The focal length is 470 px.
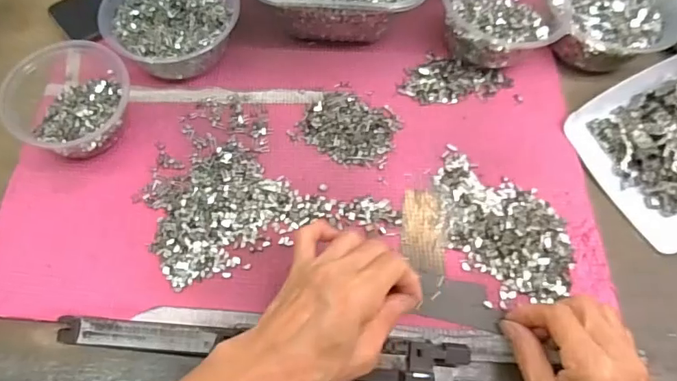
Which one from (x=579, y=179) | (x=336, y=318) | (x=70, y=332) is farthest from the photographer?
(x=579, y=179)

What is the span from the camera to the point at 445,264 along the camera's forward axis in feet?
1.34

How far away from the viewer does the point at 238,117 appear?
0.45m

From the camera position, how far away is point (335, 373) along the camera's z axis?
294mm

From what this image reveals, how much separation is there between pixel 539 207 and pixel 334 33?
0.25 metres

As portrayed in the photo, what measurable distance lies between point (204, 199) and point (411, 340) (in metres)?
0.20

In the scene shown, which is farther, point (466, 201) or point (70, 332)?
point (466, 201)

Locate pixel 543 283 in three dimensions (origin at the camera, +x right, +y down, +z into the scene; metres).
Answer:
(0.156, 0.071, 0.399)

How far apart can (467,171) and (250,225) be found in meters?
0.20

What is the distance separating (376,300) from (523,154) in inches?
9.22

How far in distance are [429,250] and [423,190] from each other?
2.19 inches

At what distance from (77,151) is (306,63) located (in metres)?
0.24

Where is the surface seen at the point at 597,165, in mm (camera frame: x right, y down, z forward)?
(230, -24, 463)

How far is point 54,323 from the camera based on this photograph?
36.3 centimetres

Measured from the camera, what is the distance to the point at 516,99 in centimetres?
48.6

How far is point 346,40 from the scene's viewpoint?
0.50m

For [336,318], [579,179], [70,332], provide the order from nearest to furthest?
[336,318] → [70,332] → [579,179]

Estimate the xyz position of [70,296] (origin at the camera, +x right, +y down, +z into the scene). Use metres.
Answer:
(-0.223, 0.088, 0.373)

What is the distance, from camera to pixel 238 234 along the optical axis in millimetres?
402

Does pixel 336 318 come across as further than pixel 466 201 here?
No

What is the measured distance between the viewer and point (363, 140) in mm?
443

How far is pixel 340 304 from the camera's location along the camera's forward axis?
291 millimetres

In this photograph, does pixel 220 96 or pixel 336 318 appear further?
pixel 220 96
